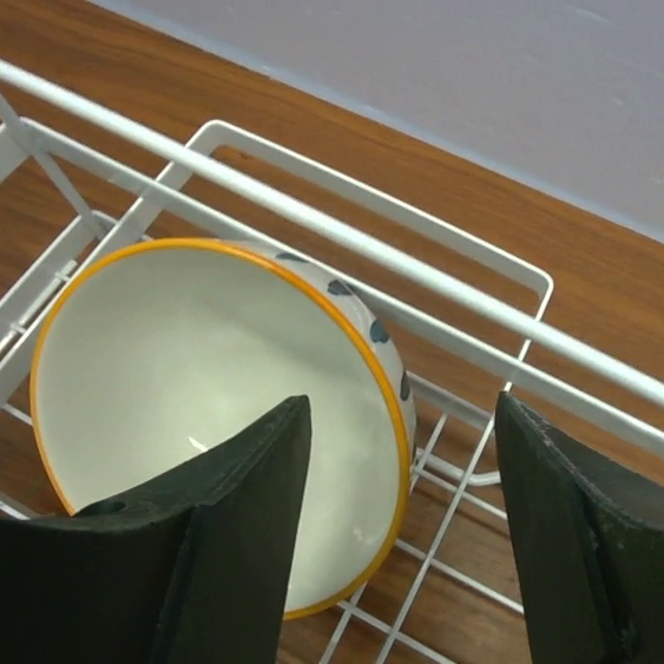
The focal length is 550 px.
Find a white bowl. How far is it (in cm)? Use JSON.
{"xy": [176, 339], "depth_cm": 16.3}
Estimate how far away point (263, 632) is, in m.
0.101
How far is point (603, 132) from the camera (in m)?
0.272
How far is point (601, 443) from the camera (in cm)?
26.1
